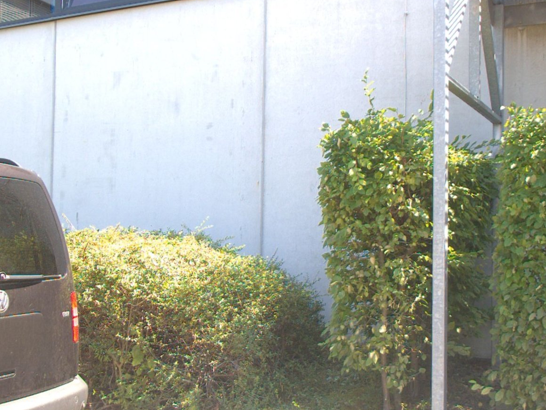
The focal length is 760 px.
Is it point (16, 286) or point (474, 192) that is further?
point (474, 192)

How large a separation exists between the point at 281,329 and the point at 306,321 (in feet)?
0.79

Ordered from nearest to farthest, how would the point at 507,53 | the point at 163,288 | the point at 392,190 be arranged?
1. the point at 392,190
2. the point at 163,288
3. the point at 507,53

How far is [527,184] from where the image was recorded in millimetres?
4499

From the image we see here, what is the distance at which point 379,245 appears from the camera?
5203mm

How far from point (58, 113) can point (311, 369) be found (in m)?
4.80

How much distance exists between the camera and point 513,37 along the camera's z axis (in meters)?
6.83

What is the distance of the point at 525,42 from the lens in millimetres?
6809

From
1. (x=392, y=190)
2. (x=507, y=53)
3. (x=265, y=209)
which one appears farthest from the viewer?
(x=265, y=209)

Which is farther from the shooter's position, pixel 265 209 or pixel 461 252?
pixel 265 209

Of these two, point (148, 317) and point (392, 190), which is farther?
point (148, 317)

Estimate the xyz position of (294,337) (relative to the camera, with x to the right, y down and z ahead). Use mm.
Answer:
(174, 1025, 6170)

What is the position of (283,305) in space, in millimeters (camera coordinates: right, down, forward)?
(86, 770, 6110)

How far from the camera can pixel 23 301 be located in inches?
161

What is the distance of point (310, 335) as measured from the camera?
6.73 metres

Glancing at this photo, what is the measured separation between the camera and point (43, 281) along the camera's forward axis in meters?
4.28

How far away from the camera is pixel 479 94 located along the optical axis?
19.0ft

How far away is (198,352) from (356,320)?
114cm

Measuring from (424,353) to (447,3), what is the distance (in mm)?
2277

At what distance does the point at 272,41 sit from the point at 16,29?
3.64 meters

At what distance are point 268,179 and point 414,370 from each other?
310 cm

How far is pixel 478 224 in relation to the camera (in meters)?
5.81

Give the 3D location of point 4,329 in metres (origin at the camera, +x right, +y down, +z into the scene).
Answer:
(-1.44, 0.63, 4.02)
